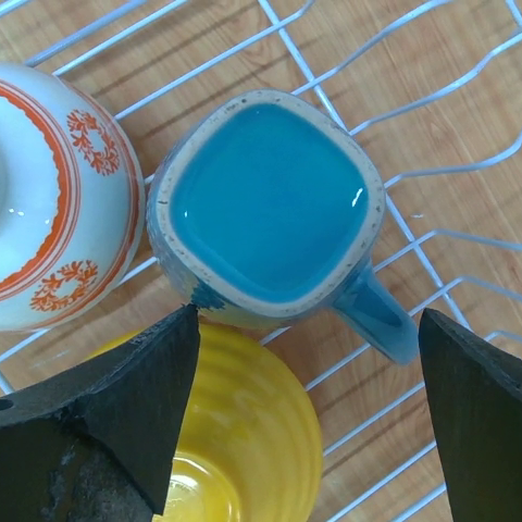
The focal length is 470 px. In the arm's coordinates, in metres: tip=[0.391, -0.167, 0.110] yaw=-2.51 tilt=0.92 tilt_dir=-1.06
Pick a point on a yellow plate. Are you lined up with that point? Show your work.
Yellow plate: pixel (247, 464)
Spot straight below the gripper: (276, 301)
Offset right in the picture ≈ -0.017 m
Offset up in the picture ≈ -0.057 m
Picture right, in the arm's axes = (cos(yaw), sin(yaw)) = (cos(-2.51), sin(-2.51)) = (-0.807, -0.590)
Picture up, in the arm's axes = (-sin(yaw), cos(yaw)) = (0.590, -0.807)
Move = offset right × picture right + offset up × picture up = -0.017 × (-0.807, -0.590) + (-0.057) × (0.590, -0.807) = (-0.020, 0.056) m
New position = tip + move = (0.391, -0.167) + (-0.020, 0.056) = (0.371, -0.111) m
Length of the move = √((-0.020)² + 0.056²) = 0.059 m
Lined up (within 0.02 m)? 0.059 ≥ 0.02, so no
